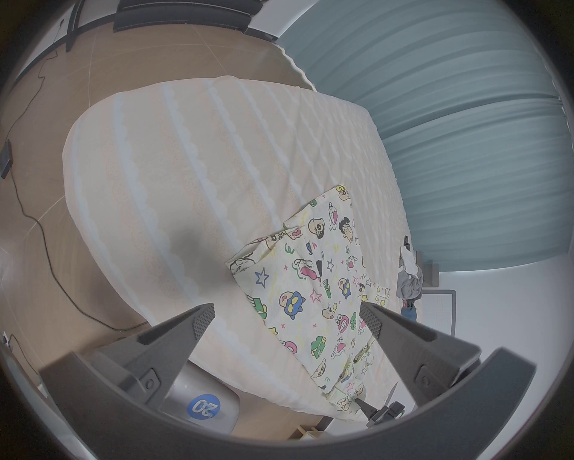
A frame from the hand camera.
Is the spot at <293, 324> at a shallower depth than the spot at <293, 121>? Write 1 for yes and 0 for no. 1
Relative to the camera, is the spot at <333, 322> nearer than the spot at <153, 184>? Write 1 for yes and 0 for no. 0
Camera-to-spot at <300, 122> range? About 33.6 cm.
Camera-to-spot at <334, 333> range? About 28.8 cm.
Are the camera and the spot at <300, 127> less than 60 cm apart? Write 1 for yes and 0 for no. 1
